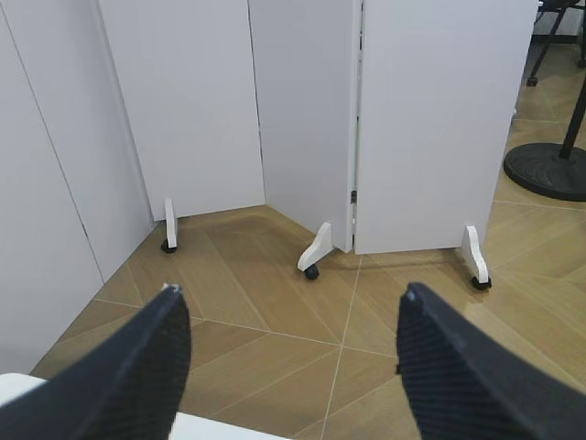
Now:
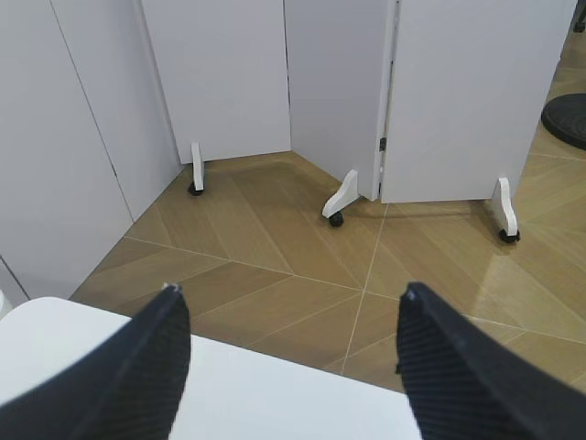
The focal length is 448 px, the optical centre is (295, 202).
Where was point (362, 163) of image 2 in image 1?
[335, 215]
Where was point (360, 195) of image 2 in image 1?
[334, 247]
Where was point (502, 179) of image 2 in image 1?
[469, 227]
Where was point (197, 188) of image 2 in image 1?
[170, 245]
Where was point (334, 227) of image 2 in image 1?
[310, 280]
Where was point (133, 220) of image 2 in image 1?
[103, 281]
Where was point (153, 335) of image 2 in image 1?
on the gripper
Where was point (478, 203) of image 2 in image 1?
[449, 251]
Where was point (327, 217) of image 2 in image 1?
[302, 270]
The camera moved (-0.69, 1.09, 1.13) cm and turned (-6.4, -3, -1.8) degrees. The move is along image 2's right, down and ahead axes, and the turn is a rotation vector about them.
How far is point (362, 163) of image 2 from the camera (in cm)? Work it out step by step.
Match in image 1: (335, 215)
Lens distortion: small
Without the rotation = (335, 215) rotated by (6.4, 3, 1.8) degrees = (359, 166)
Disparity in x = 359 - 362 = -3 px, too small to triangulate
Depth by eye ≈ 133.8 cm
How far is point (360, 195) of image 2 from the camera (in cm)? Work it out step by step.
Match in image 1: (334, 247)
Lens distortion: small
Without the rotation = (334, 247) rotated by (6.4, 3, 1.8) degrees = (357, 198)
Disparity in x = 357 - 360 = -3 px, too small to triangulate
Depth by eye ≈ 147.7 cm
